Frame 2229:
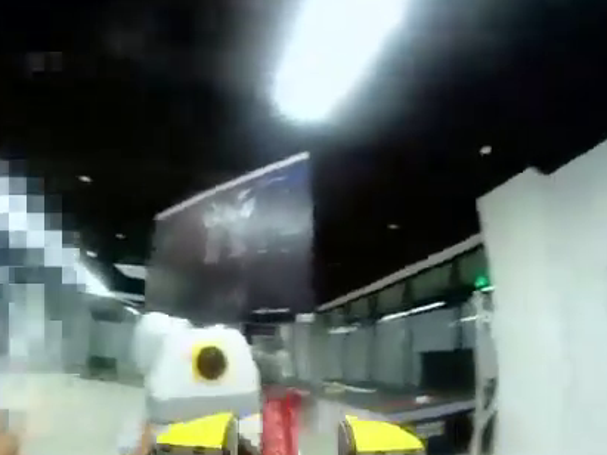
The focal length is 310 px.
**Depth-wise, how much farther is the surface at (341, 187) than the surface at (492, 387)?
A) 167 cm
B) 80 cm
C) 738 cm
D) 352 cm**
B) 80 cm

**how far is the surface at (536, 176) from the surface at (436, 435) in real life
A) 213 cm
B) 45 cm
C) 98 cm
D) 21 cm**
A) 213 cm

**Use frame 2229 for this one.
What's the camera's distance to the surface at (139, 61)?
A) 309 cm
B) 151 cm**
B) 151 cm

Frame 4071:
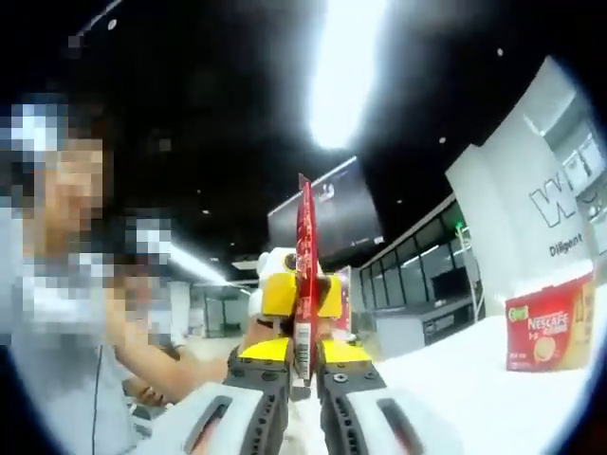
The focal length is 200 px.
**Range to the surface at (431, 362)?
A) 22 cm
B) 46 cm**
B) 46 cm

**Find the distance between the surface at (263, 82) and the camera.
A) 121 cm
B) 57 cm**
A) 121 cm

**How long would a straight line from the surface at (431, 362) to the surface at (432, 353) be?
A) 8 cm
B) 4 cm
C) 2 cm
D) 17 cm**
A) 8 cm

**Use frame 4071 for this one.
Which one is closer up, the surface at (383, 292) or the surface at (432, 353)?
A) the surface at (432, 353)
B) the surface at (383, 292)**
A) the surface at (432, 353)

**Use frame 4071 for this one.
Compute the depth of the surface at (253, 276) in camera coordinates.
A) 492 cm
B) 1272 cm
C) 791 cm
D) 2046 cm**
A) 492 cm

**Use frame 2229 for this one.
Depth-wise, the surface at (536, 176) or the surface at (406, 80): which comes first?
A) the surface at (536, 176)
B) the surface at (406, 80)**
B) the surface at (406, 80)

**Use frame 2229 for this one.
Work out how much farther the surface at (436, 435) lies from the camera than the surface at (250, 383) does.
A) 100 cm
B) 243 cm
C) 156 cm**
C) 156 cm

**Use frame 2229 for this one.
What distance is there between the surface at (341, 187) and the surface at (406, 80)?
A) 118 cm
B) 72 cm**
A) 118 cm

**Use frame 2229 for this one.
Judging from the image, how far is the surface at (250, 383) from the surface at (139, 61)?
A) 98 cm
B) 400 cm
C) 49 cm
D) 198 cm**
D) 198 cm

